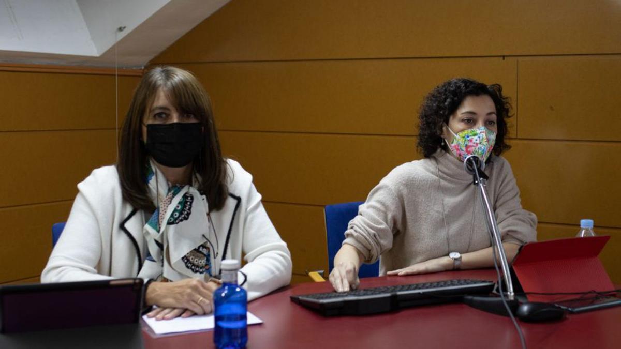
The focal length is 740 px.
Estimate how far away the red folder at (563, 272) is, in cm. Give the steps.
Edges: (514, 274), (602, 264)
Real span ≈ 22.7 cm
Span in pixels = √((602 - 514)² + (274 - 264)²) = 89 px
Distance from the camera = focal length × real span / span in pixels = 740 × 22.7 / 89 = 188.7 cm
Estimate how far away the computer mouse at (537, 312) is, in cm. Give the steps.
Edges: (515, 311), (565, 314)
Real span ≈ 11.6 cm
Span in pixels = √((565 - 515)² + (314 - 311)²) = 50 px
Distance from the camera = focal length × real span / span in pixels = 740 × 11.6 / 50 = 171.7 cm
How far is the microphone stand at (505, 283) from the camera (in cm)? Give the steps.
Edges: (483, 160), (481, 310)
Real span ≈ 36.2 cm
Span in pixels = √((483 - 481)² + (310 - 160)²) = 150 px
Distance from the camera = focal length × real span / span in pixels = 740 × 36.2 / 150 = 178.6 cm
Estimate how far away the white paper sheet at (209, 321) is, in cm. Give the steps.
Edges: (147, 325), (262, 321)
Real span ≈ 26.1 cm
Span in pixels = √((262 - 147)² + (325 - 321)²) = 115 px
Distance from the camera = focal length × real span / span in pixels = 740 × 26.1 / 115 = 167.9 cm
